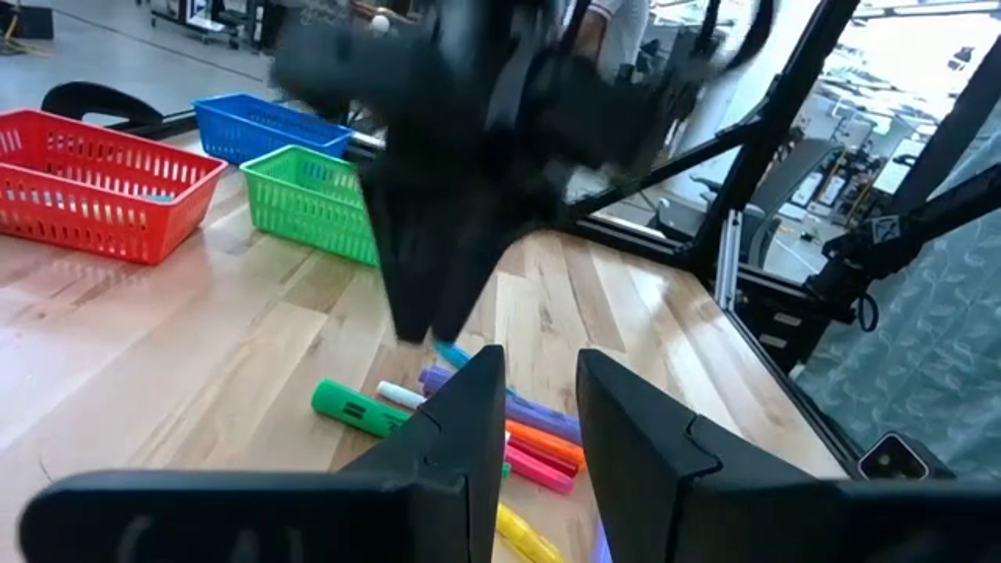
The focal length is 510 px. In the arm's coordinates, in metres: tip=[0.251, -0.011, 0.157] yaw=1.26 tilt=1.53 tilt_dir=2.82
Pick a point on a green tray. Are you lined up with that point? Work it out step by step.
Green tray: at (304, 194)
Going straight down, the gripper lands: below the picture
Offset right in the picture ≈ -0.169 m
Offset up in the picture ≈ 0.349 m
Picture right, in the arm's axes = (cos(yaw), sin(yaw)) = (cos(1.26), sin(1.26)) = (0.306, 0.952)
Picture up, in the arm's axes = (-sin(yaw), cos(yaw)) = (-0.952, 0.306)
Move = offset right * picture right + offset up * picture up = -0.169 * (0.306, 0.952) + 0.349 * (-0.952, 0.306) = (-0.384, -0.054) m
Target = tip + move = (0.251, -0.011) + (-0.384, -0.054) = (-0.133, -0.065) m
Length of the move = sqrt((-0.384)^2 + (-0.054)^2) = 0.388 m
Lined up (within 0.02 m)? 0.388 >= 0.02, so no
